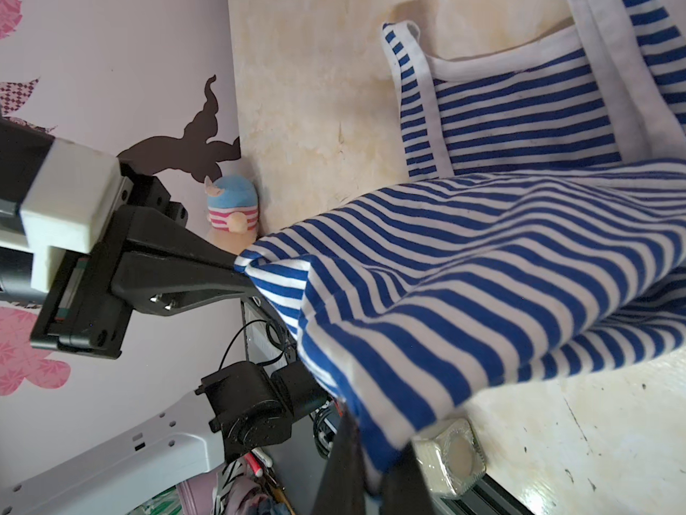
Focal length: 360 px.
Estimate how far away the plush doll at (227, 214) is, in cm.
52.9
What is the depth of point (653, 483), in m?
0.210
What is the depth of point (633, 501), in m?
0.220
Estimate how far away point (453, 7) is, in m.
0.263
